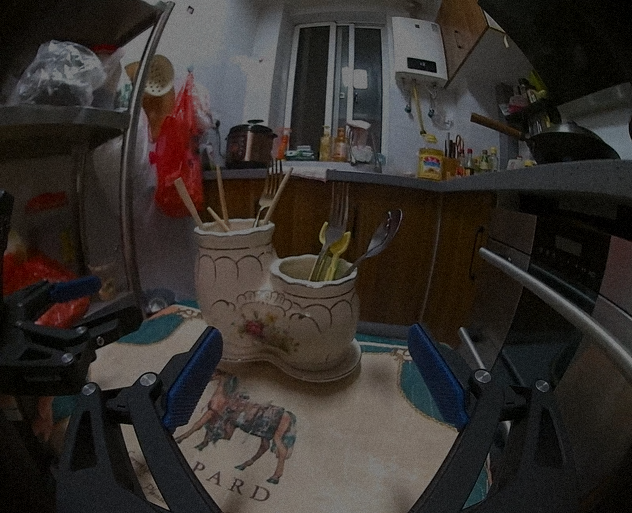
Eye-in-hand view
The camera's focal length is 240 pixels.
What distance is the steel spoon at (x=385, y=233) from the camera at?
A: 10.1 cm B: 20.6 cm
B
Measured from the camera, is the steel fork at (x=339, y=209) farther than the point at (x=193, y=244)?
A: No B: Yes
A
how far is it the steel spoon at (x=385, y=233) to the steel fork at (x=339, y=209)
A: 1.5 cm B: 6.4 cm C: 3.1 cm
B
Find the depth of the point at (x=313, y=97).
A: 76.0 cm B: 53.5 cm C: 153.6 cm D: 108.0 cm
C
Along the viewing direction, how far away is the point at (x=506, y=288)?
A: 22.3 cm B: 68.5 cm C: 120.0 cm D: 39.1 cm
D
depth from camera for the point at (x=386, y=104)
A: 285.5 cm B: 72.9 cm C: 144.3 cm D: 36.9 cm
C
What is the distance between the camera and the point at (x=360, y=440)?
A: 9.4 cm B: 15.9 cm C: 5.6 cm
B
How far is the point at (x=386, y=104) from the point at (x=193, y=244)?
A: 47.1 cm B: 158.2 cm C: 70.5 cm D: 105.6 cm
B
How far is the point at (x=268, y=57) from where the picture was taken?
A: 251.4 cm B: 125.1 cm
B
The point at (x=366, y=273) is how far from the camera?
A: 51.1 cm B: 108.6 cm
B
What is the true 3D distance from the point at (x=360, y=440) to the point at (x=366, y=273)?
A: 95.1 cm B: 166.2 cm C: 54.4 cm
A
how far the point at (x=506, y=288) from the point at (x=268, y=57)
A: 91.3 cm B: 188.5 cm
B
